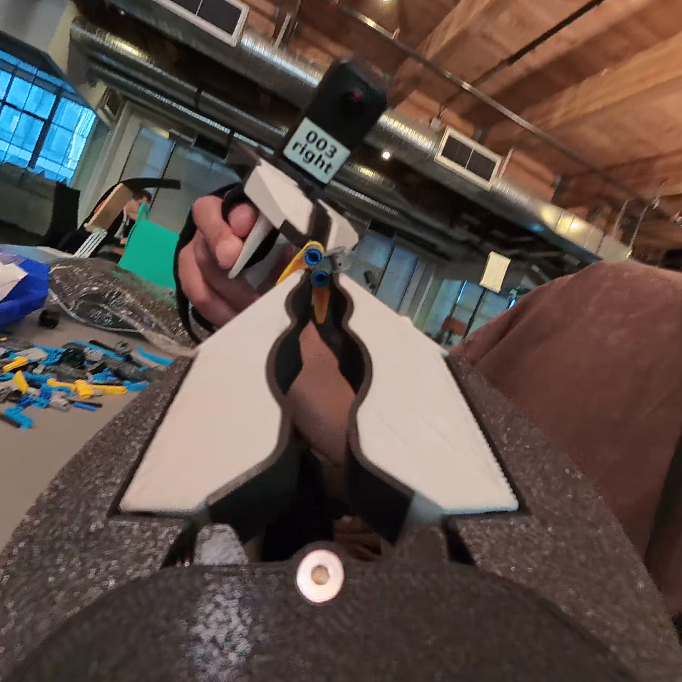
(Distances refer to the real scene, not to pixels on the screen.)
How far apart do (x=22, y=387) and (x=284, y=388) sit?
49.5cm

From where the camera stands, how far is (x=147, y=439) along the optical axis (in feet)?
0.243

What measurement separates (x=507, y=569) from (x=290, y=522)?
1.186 ft

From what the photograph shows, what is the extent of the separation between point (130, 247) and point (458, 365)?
64.49 inches

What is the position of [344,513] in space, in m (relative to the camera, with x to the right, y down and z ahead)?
(0.002, 0.182, 0.452)

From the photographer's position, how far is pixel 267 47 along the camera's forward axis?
10.680 feet

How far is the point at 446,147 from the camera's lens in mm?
3812

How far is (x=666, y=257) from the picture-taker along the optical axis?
4.855 metres

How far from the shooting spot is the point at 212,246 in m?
0.212

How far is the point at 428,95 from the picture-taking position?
4302mm

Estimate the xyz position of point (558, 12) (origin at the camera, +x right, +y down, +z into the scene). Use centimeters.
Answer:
(153.5, -235.2, 278.4)

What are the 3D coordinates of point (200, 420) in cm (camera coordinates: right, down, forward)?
(-2.7, 1.5, 7.8)

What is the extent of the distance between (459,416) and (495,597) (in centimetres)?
3.3

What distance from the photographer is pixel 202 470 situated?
0.228 feet

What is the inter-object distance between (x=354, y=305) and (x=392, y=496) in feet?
0.186

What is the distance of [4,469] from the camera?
13.16 inches

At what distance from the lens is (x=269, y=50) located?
10.709 feet

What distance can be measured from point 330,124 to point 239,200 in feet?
0.338
